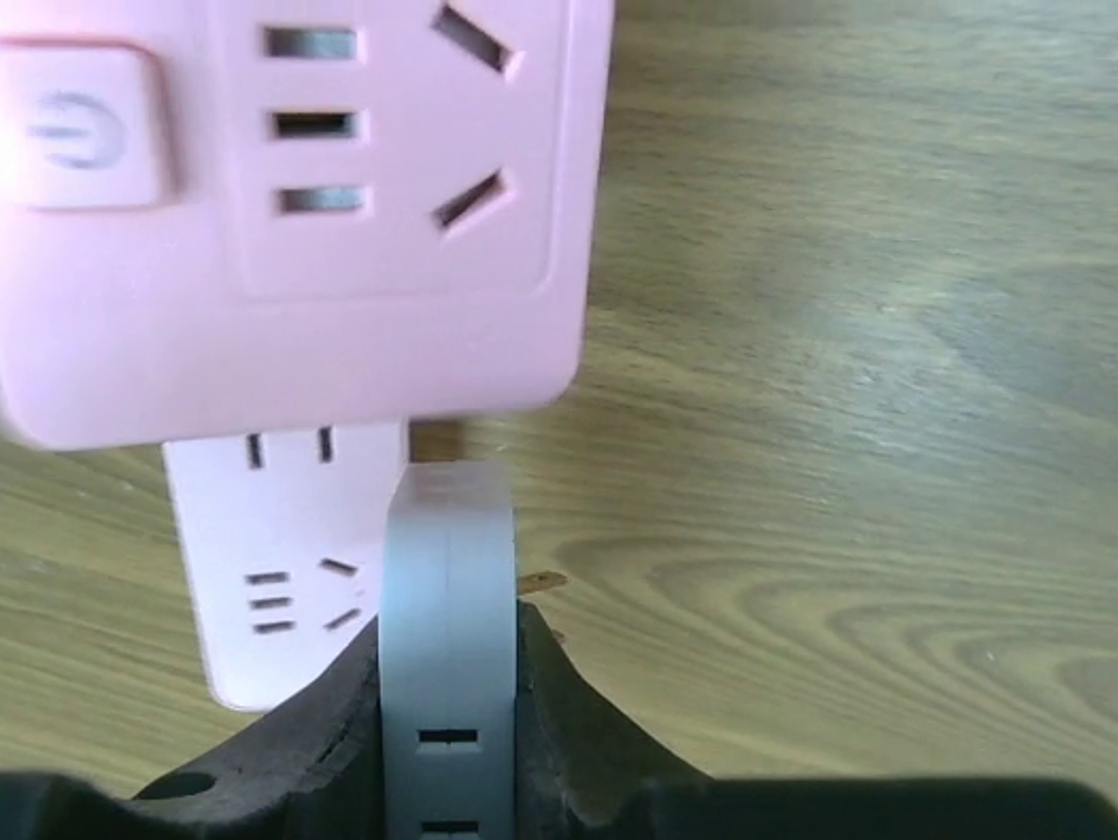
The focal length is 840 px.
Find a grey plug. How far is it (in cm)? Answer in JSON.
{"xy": [447, 577], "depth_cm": 10.3}
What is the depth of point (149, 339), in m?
0.074
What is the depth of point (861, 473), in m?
0.158
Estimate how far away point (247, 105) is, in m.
0.064
